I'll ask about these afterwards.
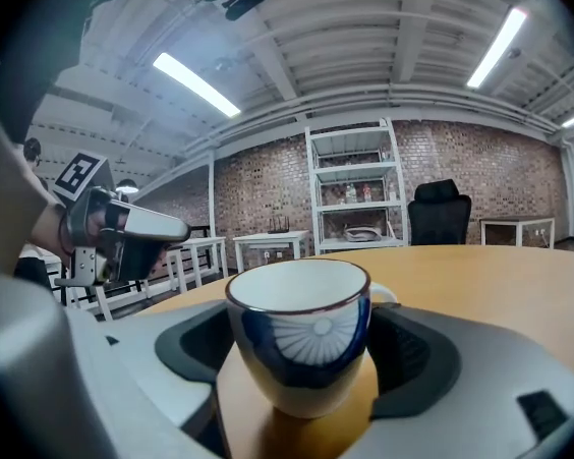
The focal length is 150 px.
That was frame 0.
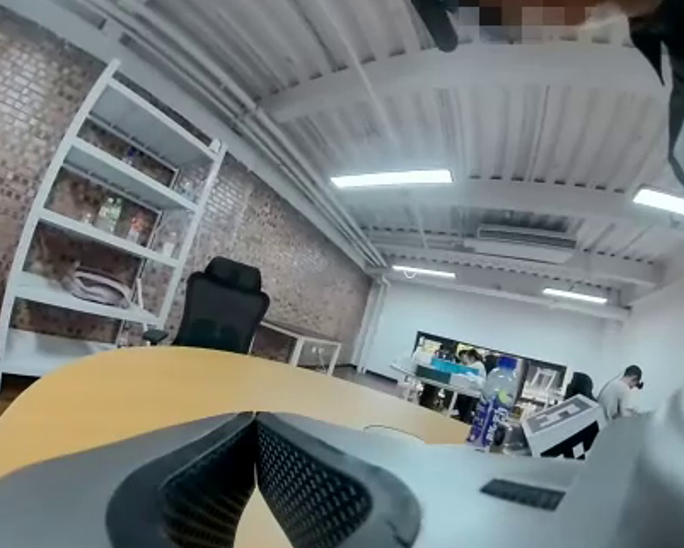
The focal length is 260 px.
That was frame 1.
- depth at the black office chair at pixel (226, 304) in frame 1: 1.3 meters.
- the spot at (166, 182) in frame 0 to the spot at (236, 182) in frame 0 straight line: 2.8 meters.
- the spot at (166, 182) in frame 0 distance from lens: 3.8 meters.
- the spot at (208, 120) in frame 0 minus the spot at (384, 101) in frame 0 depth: 0.9 meters.
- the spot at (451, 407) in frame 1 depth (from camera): 3.6 meters.
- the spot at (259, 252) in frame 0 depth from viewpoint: 2.4 meters.
